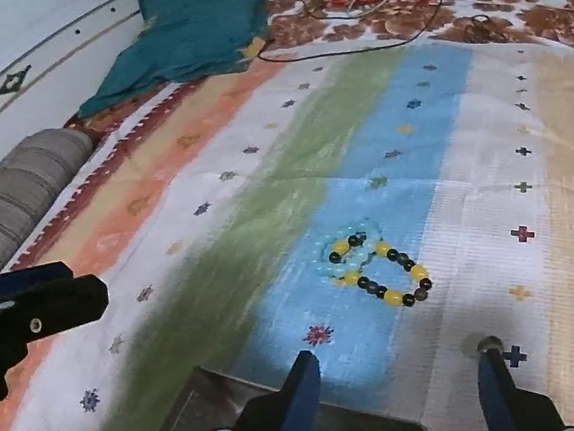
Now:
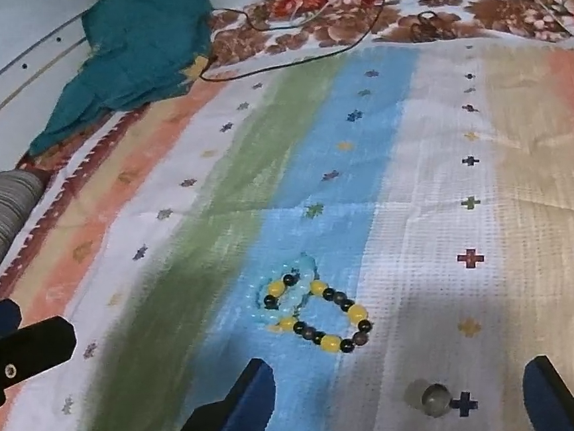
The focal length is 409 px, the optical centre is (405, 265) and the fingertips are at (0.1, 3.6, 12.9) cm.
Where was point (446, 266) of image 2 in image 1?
[500, 239]
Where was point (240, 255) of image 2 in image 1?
[305, 216]
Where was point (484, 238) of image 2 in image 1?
[535, 218]
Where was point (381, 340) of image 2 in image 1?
[439, 297]
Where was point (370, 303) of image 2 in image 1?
[430, 265]
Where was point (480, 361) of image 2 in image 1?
[529, 321]
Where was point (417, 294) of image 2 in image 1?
[474, 261]
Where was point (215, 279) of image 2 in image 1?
[281, 236]
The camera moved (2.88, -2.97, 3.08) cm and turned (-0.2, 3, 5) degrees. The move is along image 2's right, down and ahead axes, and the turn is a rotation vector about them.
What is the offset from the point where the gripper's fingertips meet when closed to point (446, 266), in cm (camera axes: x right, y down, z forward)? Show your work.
Match in image 1: (500, 239)
Lens distortion: small
With the camera's turn undone = (500, 239) rotated by (0.2, -3, -5) degrees = (475, 231)
Shift in y = 231 - 266 = -35 px
Pixels from centre = 231 - 265 = -34 px
Depth = (focal length * move down - pixels from centre * move ahead) / shift = (409 * (-2.97) - (-34) * 3.08) / (-35) = (-1214.73 - (-104.72)) / (-35) = -1110.01 / (-35) = 31.7 cm
Right of the camera = (x - centre x) * depth / focal length = (446 - 405) * 31.7 / 409 = 3.2 cm
Down from the camera = (y - centre y) * depth / focal length = (266 - 265) * 31.7 / 409 = 0.1 cm
From the fingertips = (right, down, depth) - fingertips = (3.2, 0.1, 31.7) - (0.1, 3.6, 12.9) = (3.1, -3.5, 18.8) cm
Is that point where the fingertips would close? no
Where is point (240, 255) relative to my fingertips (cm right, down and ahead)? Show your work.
Match in image 1: (305, 216)
Lens distortion: too large to triangulate
Depth by eye: about 34.7 cm
Right of the camera: about -14.9 cm
Down from the camera: about -0.9 cm
From the fingertips = (right, down, depth) - fingertips = (-14.9, -0.9, 34.7) - (0.1, 3.6, 12.9) = (-15.0, -4.5, 21.8) cm
Is that point where the fingertips would close? no
